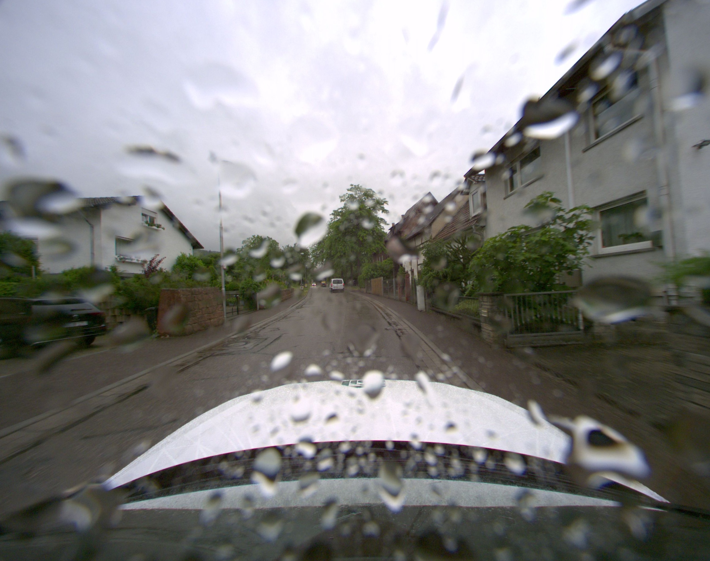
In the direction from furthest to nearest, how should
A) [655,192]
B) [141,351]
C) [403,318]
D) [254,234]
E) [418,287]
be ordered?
[254,234] > [418,287] > [403,318] > [141,351] > [655,192]

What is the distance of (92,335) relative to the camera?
7.16m

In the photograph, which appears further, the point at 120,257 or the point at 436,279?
the point at 120,257

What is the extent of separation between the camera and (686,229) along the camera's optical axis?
15.5ft

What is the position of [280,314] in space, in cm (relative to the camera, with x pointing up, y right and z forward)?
(-174, -390, 1306)

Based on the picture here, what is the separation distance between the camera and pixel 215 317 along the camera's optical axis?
9880mm

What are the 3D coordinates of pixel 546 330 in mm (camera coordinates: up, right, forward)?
(-1021, 3740, 5312)

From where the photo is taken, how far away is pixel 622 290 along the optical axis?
576cm

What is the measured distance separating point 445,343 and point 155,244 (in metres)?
22.3

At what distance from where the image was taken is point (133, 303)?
30.6ft

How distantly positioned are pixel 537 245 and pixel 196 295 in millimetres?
9975

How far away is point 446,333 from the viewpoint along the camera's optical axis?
6718 millimetres

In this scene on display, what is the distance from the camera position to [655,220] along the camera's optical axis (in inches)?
201

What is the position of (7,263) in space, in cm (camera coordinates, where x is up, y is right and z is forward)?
(59, -1356, 1021)

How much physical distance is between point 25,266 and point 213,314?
799 centimetres

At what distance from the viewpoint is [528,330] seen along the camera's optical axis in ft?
17.5

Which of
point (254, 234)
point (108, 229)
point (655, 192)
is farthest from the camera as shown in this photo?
point (254, 234)

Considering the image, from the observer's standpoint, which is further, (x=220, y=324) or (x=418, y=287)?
(x=418, y=287)

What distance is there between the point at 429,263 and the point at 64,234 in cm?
2061

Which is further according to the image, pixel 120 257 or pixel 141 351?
pixel 120 257

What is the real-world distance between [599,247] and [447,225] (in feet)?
37.8

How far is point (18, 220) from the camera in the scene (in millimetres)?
15416

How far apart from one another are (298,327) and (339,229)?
35168 mm
